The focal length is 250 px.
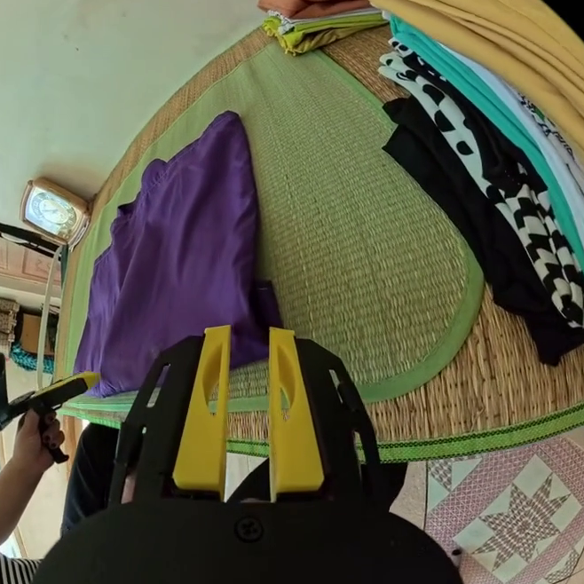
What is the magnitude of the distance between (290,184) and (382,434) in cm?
26.8

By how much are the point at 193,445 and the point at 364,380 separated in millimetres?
147

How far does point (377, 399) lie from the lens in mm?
167

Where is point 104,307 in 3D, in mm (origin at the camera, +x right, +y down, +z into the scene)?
(-455, 22, 495)

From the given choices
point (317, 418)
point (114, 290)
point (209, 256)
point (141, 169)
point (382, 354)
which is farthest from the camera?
point (141, 169)

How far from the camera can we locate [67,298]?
0.92 metres

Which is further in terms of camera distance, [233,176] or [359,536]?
[233,176]

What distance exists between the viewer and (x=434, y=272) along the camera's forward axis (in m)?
0.18

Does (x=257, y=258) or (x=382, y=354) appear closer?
(x=382, y=354)

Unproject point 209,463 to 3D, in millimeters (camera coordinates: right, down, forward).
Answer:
(-21, 46, 54)

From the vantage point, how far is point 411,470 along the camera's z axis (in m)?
0.59

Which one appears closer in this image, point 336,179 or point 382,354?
point 382,354

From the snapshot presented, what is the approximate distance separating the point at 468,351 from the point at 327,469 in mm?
149

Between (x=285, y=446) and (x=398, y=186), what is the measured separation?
230 millimetres

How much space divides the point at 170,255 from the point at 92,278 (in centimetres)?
52.1

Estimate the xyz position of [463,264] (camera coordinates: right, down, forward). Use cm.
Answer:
(13.0, -2.5, 16.8)

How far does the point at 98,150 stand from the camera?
2.600 feet

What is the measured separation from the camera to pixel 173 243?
13.80 inches

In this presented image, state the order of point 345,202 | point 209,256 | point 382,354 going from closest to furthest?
point 382,354
point 345,202
point 209,256

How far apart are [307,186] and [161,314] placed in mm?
261

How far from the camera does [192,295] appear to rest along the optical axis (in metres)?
0.31

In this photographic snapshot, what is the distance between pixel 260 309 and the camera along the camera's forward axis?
0.24 meters

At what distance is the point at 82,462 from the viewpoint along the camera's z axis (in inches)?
13.32
